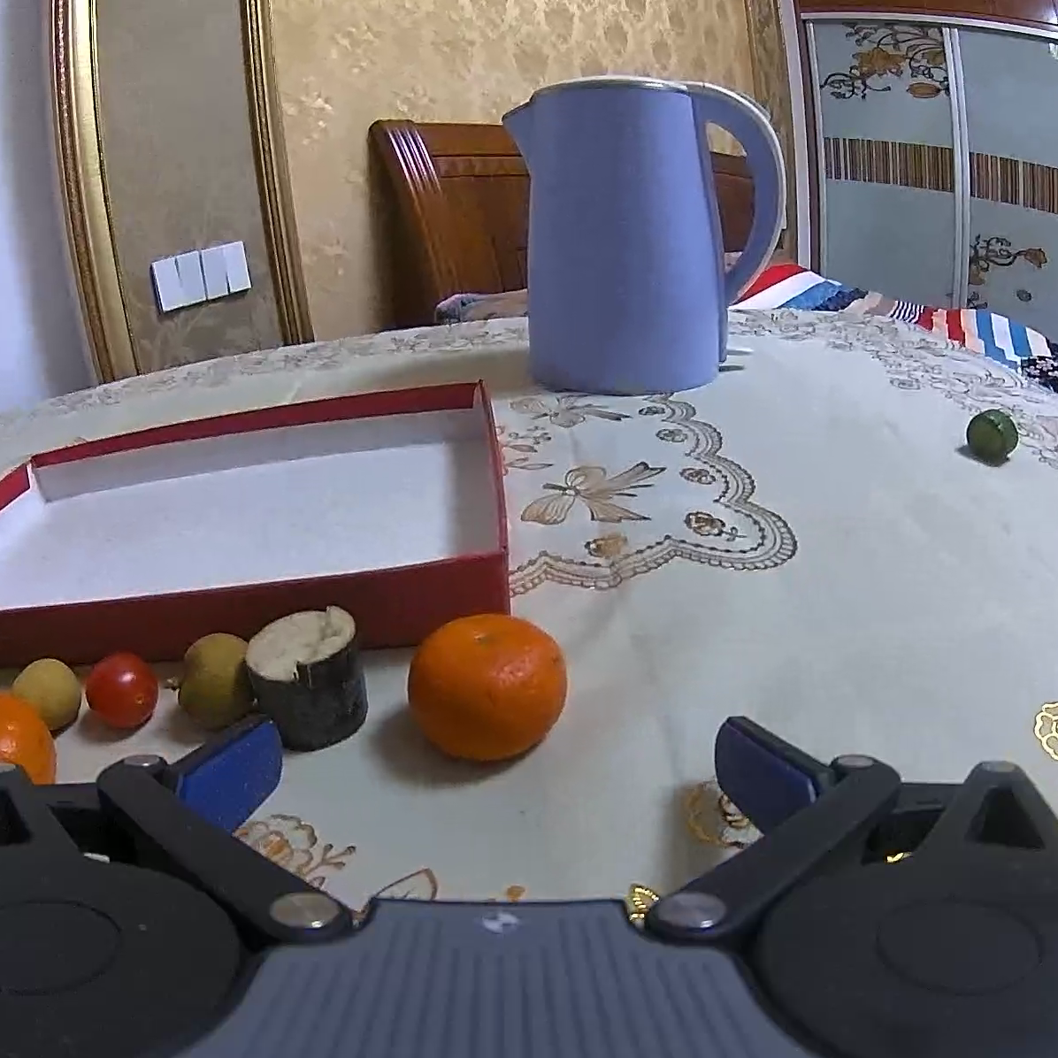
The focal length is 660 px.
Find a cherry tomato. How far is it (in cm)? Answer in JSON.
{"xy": [120, 690], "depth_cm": 19.1}
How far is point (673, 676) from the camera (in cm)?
19.9
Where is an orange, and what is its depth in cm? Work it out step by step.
Pixel: (488, 686)
Edge pixels: (407, 688), (568, 688)
Span in the image = 568 - 407 = 161 px
Physical span ≈ 4.4 cm
Depth = focal length · physical span / span in the image = 660 · 4.4 / 161 = 18.0 cm
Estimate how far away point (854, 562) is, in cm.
24.4
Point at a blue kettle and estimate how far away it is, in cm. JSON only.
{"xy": [623, 238], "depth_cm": 40.9}
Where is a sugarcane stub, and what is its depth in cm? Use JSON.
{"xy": [309, 676], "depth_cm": 17.5}
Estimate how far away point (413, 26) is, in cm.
110.5
